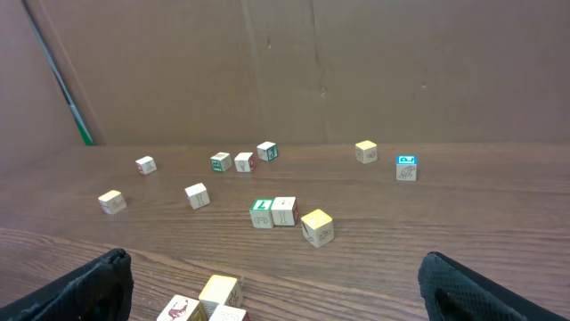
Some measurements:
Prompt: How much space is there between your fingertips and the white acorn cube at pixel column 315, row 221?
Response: 267 millimeters.

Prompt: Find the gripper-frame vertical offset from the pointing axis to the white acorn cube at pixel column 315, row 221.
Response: 146 millimeters down.

